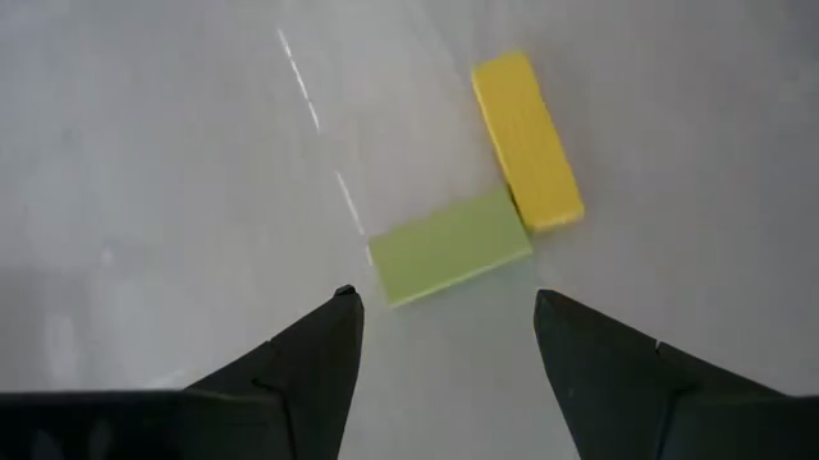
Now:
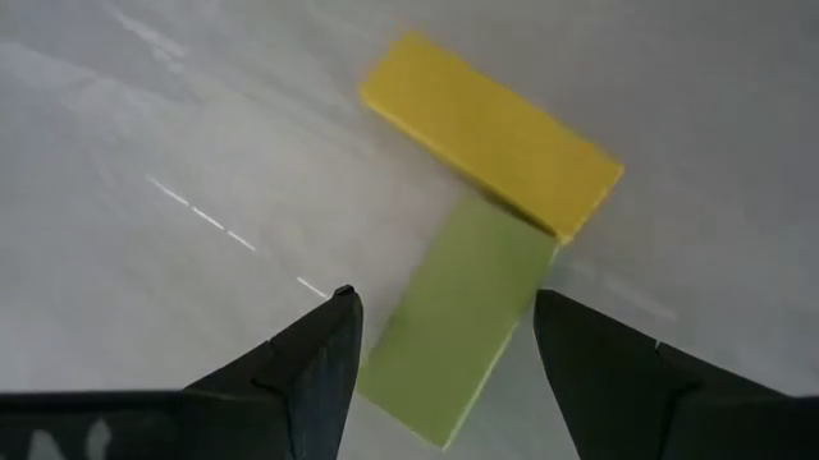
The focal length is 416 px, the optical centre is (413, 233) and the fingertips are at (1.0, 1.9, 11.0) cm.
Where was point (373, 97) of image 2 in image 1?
[479, 81]
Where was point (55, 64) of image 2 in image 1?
out of view
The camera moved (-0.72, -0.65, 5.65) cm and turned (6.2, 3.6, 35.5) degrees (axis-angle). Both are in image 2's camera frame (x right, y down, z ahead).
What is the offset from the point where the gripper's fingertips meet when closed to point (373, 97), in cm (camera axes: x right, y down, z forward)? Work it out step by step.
Match in image 1: (479, 81)
Lens distortion: small, but the parallax is too slight for a reliable depth
Estimated depth ≈ 13.4 cm
Right of the camera = (x − centre x) × depth ÷ focal length = (373 − 413) × 13.4 ÷ 416 = -1.3 cm
Down from the camera = (y − centre y) × depth ÷ focal length = (97 − 233) × 13.4 ÷ 416 = -4.4 cm
Offset = (right, down, depth) − fingertips = (-1.3, -4.4, 13.4) − (1.0, 1.9, 11.0) = (-2.3, -6.3, 2.4) cm
Is that point where the fingertips would close? no
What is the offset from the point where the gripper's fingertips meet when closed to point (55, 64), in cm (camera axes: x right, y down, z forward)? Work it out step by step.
Match in image 1: out of view, so can't triangulate
Estimated depth ≈ 18.1 cm
Right of the camera ≈ -15.8 cm
Down from the camera ≈ -7.5 cm
Offset = (right, down, depth) − fingertips = (-15.8, -7.5, 18.1) − (1.0, 1.9, 11.0) = (-16.8, -9.4, 7.1) cm
Is that point where the fingertips would close? no
